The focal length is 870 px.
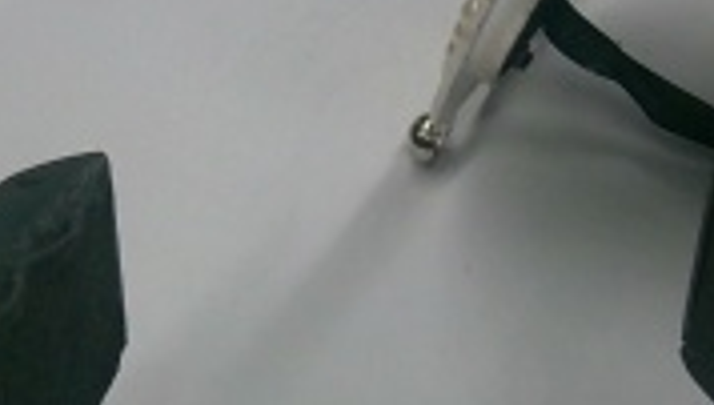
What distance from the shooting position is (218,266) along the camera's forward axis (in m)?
0.199

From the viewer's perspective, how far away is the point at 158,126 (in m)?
0.232

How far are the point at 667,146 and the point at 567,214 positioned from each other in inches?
1.33

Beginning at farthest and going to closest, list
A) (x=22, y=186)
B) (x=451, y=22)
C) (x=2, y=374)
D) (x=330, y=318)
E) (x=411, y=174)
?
(x=451, y=22) > (x=411, y=174) > (x=330, y=318) > (x=22, y=186) > (x=2, y=374)

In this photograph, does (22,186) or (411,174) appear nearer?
(22,186)

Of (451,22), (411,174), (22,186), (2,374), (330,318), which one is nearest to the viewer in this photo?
(2,374)

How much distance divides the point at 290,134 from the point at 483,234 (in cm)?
5.9

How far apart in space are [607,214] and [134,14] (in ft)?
0.505

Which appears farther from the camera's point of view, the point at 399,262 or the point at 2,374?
the point at 399,262

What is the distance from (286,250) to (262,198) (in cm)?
1.8

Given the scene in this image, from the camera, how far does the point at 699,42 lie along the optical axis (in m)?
0.236

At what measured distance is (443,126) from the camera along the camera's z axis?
0.693ft

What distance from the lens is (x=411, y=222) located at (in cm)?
20.3

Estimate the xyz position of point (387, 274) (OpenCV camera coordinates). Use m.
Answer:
(0.007, 0.016, 0.193)

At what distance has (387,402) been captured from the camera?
0.172 m

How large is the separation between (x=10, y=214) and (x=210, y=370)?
0.315ft

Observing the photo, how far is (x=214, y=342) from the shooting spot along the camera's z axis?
185mm

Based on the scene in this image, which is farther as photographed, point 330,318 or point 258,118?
point 258,118

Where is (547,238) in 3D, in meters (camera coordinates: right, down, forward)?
(0.043, 0.008, 0.196)

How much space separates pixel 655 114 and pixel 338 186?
0.263 ft

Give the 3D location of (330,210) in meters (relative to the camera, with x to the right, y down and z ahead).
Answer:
(-0.006, 0.002, 0.208)

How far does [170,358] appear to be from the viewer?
18.3cm

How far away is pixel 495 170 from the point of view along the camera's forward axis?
0.212 m
